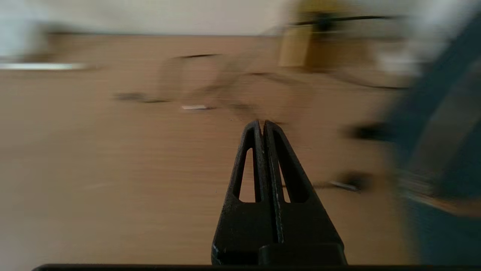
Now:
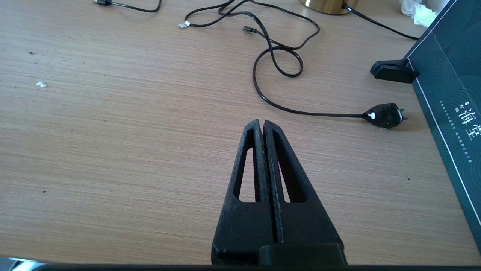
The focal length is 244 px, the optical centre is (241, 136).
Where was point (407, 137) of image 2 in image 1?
[374, 196]
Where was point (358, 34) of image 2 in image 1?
[338, 92]
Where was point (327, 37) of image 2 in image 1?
[310, 100]
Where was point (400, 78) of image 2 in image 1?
[372, 137]
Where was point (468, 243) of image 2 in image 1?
out of view
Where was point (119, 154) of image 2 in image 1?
[159, 238]
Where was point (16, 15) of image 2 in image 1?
[65, 119]
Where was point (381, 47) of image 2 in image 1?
[358, 103]
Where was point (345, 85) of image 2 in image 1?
[324, 151]
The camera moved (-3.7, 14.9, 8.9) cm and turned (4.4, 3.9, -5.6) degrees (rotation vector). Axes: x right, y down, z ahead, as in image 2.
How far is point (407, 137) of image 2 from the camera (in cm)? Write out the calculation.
In image 1: (374, 196)
Lens distortion: small
With the camera's turn undone = (374, 196) rotated by (-4.4, -3.9, 5.6) degrees = (349, 226)
Disparity in y = 226 - 137 = 89 px
Pixels from centre = 226 - 136 = 90 px
Depth = (focal length * move down - pixels from centre * move ahead) / disparity = (244 * 14.9 - 90 * 8.9) / 89 = (3635.6 - 801) / 89 = 2834.6 / 89 = 31.8 cm
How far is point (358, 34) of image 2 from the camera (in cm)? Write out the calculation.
In image 1: (338, 92)
Lens distortion: small
With the camera's turn undone = (338, 92) rotated by (-4.4, -3.9, 5.6) degrees = (321, 120)
Disparity in y = 120 - 34 = 86 px
Pixels from centre = 120 - 136 = -16 px
Depth = (focal length * move down - pixels from centre * move ahead) / disparity = (244 * 14.9 - (-16) * 8.9) / 86 = (3635.6 - (-142.4)) / 86 = 3778 / 86 = 43.9 cm
